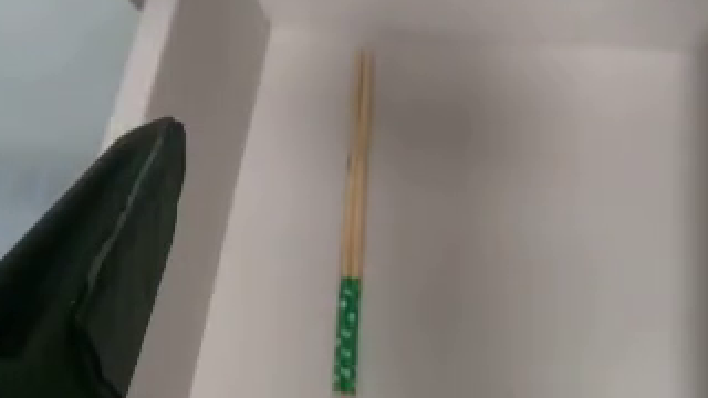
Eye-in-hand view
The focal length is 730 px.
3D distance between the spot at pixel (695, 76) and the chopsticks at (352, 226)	23.3 centimeters
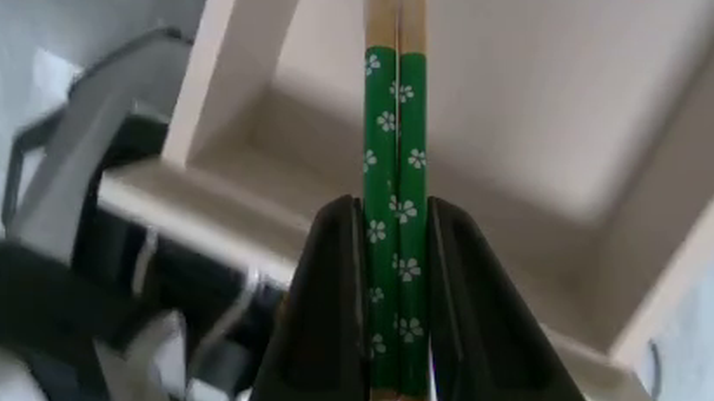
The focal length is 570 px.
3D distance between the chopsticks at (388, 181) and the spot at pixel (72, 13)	94.6 centimeters
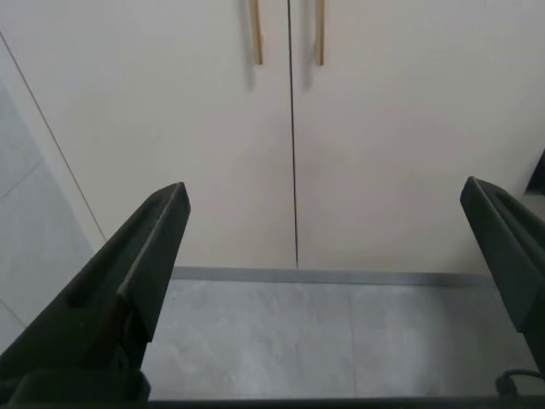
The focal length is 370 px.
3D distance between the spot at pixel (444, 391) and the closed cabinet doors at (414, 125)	50.3 centimeters
